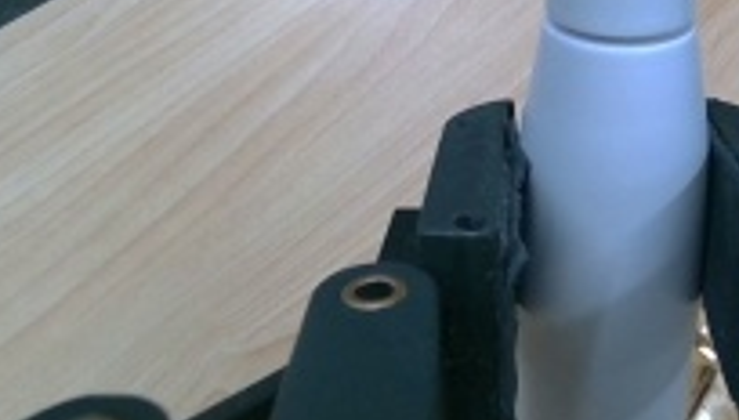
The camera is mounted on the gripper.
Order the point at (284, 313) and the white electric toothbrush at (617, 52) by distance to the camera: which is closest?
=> the white electric toothbrush at (617, 52)
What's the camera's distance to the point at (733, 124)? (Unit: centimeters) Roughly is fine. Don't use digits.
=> nine centimetres
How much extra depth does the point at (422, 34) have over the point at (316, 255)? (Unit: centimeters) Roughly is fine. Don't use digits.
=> four centimetres
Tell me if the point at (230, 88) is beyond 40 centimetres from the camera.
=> nope
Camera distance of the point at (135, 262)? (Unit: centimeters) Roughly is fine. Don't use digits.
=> twenty-seven centimetres
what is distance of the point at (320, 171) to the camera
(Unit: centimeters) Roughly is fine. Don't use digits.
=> twenty-seven centimetres
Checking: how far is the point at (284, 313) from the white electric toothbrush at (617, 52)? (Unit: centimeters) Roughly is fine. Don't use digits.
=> nineteen centimetres
